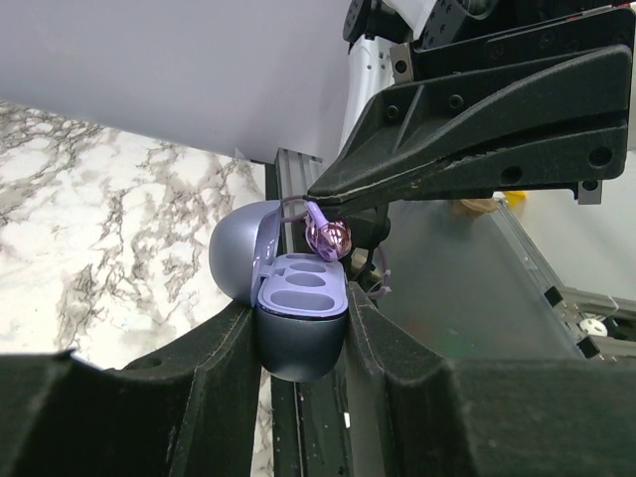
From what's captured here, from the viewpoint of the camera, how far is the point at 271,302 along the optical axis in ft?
0.352

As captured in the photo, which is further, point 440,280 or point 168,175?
point 440,280

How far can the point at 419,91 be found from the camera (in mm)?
171

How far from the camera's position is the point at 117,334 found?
39.0 centimetres

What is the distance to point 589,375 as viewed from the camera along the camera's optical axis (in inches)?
1.29

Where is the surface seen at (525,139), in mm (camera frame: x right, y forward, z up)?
(80, 151, 41)

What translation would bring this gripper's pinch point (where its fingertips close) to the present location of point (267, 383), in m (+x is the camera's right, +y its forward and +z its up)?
(-0.050, 0.263, -0.130)

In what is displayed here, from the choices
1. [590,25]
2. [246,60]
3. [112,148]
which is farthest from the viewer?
[246,60]

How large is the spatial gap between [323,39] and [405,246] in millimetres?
372

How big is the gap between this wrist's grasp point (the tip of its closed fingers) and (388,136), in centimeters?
7.9

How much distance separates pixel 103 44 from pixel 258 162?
305 mm

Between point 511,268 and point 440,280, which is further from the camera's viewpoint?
point 511,268

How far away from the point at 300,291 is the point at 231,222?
0.028 m

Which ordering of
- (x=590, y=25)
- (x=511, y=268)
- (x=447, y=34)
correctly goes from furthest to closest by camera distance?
(x=511, y=268) > (x=447, y=34) > (x=590, y=25)

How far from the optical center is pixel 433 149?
0.475ft

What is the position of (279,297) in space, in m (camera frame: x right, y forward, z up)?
(-0.012, 0.113, -0.016)

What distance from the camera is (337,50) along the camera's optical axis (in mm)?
645

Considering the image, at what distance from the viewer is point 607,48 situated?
0.137 m

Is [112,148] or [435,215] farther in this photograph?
[435,215]

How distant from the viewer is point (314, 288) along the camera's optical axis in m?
0.118

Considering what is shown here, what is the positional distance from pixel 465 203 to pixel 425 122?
697 mm

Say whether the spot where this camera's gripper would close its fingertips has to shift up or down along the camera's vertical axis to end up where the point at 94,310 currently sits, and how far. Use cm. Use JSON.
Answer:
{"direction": "down", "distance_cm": 5.1}

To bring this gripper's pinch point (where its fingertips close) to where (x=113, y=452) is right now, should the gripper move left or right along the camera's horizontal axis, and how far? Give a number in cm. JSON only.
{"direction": "left", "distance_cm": 1.9}

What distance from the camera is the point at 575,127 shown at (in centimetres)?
14.8

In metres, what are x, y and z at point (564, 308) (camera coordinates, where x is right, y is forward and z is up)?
(0.446, 0.703, -0.119)

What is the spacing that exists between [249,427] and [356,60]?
471 mm

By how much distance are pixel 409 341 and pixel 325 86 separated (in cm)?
66.6
